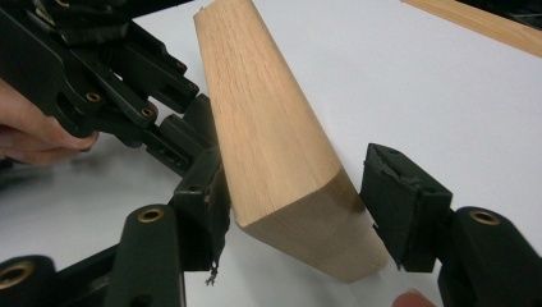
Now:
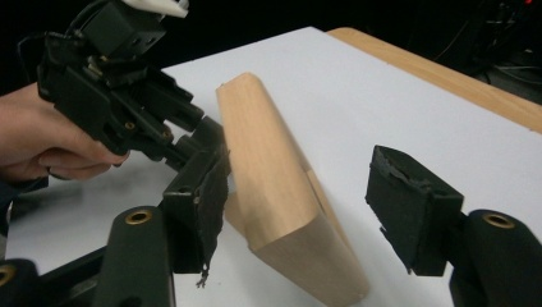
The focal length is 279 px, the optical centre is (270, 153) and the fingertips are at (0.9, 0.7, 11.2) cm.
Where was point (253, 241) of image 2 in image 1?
[243, 214]
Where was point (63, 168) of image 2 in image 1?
[17, 150]
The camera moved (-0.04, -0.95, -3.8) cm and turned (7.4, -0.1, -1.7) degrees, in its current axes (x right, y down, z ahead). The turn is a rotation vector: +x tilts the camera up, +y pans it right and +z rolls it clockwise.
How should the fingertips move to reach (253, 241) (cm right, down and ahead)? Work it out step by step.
In image 1: (243, 214)
Lens distortion: small
Corrected for the turn = (243, 214) rotated by (-7.4, 0.1, 1.7) degrees = (240, 252)
Parallax in x = 240 - 253 = -13 px
Pixels from centre = 240 - 270 = -30 px
Depth = (focal length · move right - pixels from centre · move ahead) / parallax = (279 · (-0.04) - (-30) · (-3.8)) / (-13) = (-11.16 - 114) / (-13) = -125.16 / (-13) = 9.6 cm
Right of the camera = (x - centre x) · depth / focal length = (253 - 270) · 9.6 / 279 = -0.6 cm
Down from the camera = (y - centre y) · depth / focal length = (241 - 153) · 9.6 / 279 = 3.0 cm
Offset = (right, down, depth) - fingertips = (-0.6, 3.0, 9.6) - (0.9, 0.7, 11.2) = (-1.5, 2.3, -1.6) cm
Between the fingers? maybe
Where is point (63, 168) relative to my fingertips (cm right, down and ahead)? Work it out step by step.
In image 1: (17, 150)
Lens distortion: small
Corrected for the turn = (17, 150) rotated by (-7.4, 0.1, 1.7) degrees = (16, 179)
Parallax in x = 16 - 63 = -47 px
Pixels from centre = 16 - 270 = -254 px
Depth = (focal length · move right - pixels from centre · move ahead) / parallax = (279 · (-0.04) - (-254) · (-3.8)) / (-47) = (-11.16 - 965.2) / (-47) = -976.36 / (-47) = 20.8 cm
Right of the camera ≈ -15.6 cm
Down from the camera ≈ 1.1 cm
Offset = (right, down, depth) - fingertips = (-15.6, 1.1, 20.8) - (0.9, 0.7, 11.2) = (-16.5, 0.4, 9.6) cm
Between the fingers? no
